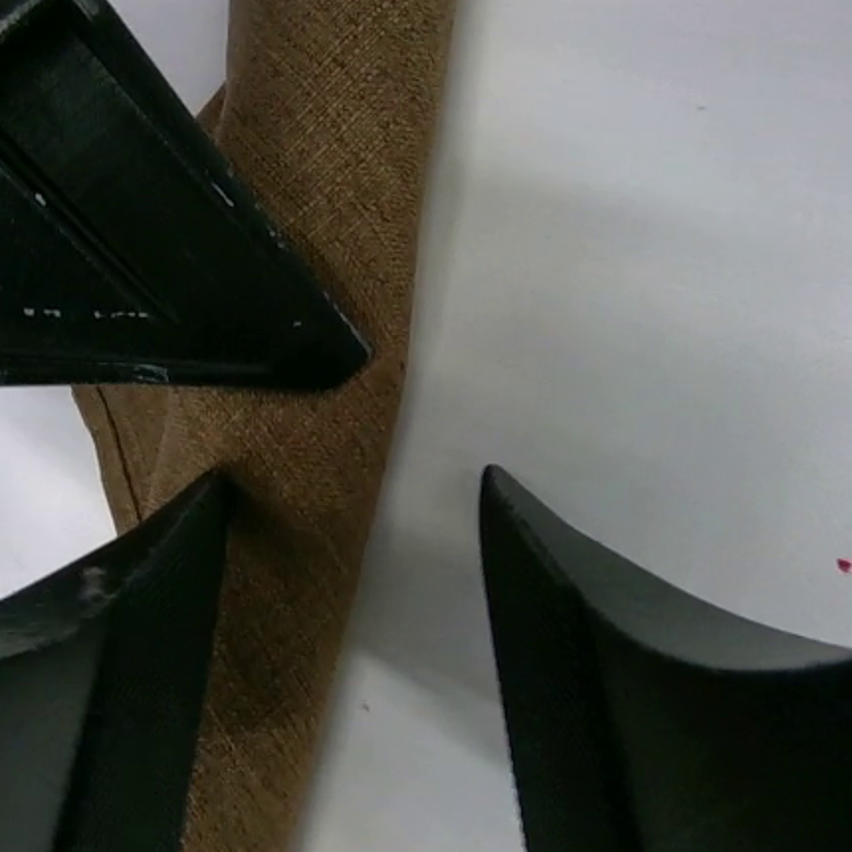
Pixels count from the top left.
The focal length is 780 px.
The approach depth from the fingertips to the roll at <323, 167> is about 46mm.
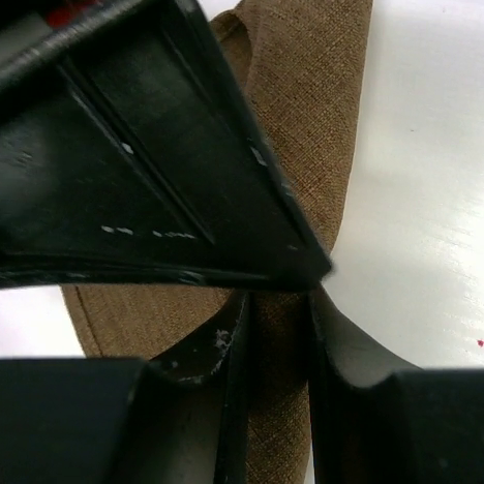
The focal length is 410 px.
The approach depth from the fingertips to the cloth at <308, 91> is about 40mm.
